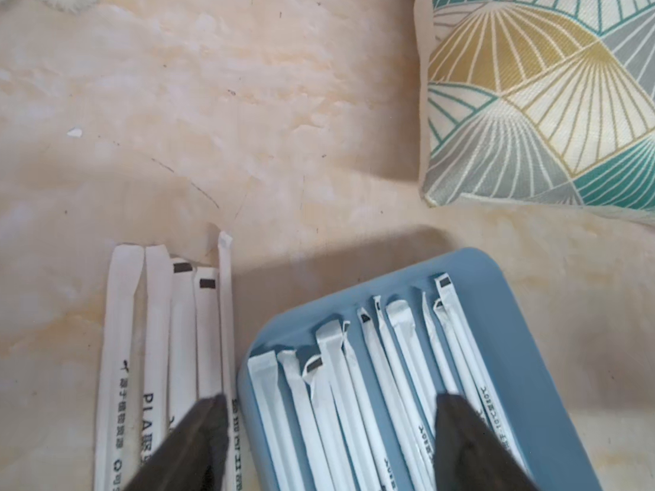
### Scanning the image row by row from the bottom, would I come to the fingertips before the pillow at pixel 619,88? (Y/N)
Y

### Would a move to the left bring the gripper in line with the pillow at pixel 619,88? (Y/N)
N

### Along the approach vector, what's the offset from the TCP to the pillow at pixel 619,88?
7.1 in

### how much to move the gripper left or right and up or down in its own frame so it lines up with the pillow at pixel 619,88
right 7.0 in, then up 1.2 in

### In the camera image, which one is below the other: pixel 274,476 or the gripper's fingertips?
pixel 274,476

